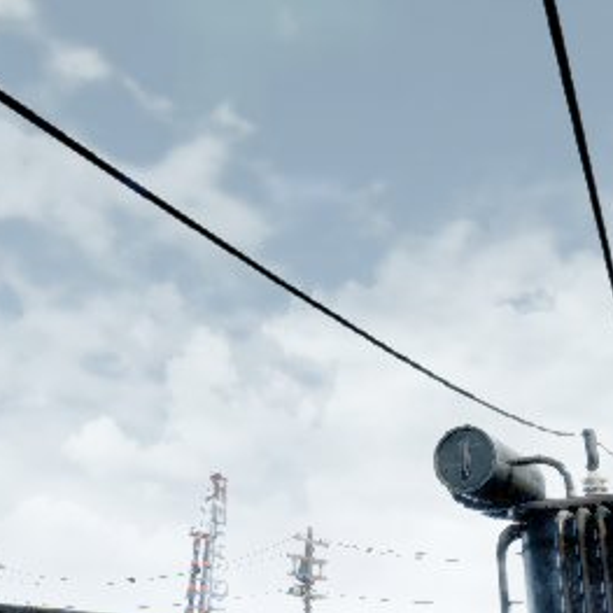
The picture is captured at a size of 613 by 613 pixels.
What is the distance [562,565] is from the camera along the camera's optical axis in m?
7.55

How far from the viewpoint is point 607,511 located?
7.76 m

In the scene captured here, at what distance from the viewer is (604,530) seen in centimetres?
749

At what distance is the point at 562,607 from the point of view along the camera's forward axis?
24.4 ft

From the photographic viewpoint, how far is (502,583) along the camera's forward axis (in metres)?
8.29

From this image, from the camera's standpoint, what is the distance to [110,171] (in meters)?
2.01

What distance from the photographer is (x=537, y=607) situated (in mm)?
8143

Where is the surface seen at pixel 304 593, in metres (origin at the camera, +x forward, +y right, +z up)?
(27.80, -0.04, -10.68)

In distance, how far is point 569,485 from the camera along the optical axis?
845 centimetres

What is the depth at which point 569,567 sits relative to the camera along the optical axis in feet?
26.3
